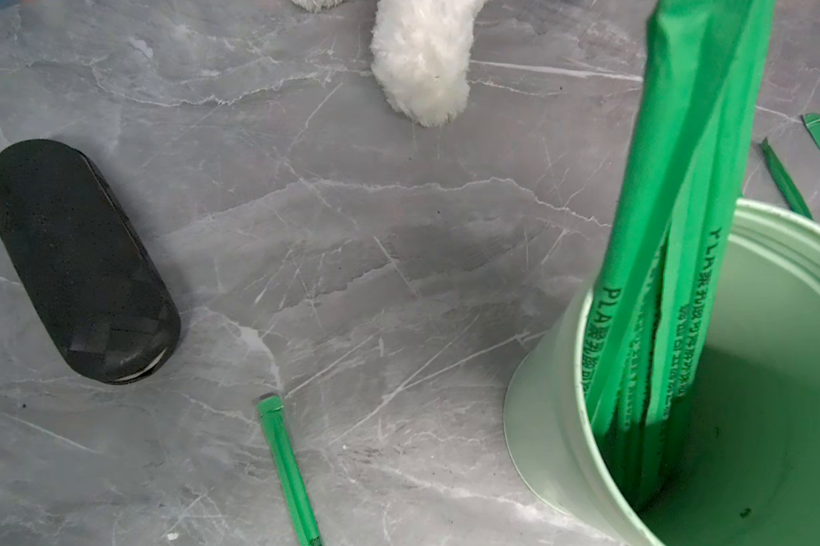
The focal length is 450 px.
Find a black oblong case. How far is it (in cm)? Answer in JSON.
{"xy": [78, 254], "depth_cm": 25.4}
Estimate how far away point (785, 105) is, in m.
0.323
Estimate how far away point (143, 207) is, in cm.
30.1
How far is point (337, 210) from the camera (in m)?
0.300
